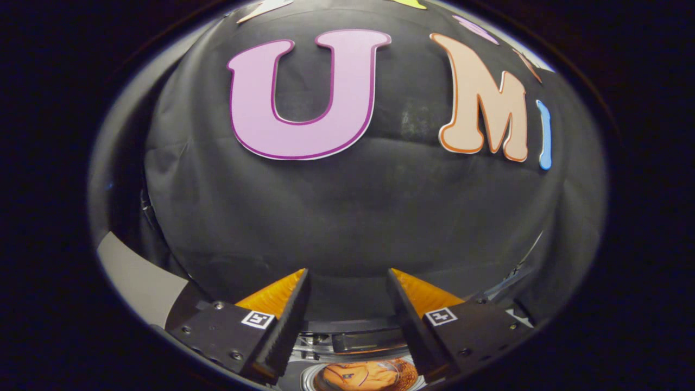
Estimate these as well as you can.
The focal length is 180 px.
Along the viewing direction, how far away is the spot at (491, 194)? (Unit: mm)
315
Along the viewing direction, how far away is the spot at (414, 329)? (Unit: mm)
63
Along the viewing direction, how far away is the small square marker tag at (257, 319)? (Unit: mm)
59
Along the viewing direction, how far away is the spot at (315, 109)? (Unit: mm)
237
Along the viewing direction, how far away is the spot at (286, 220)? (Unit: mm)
343
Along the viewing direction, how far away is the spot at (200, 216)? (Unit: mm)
336
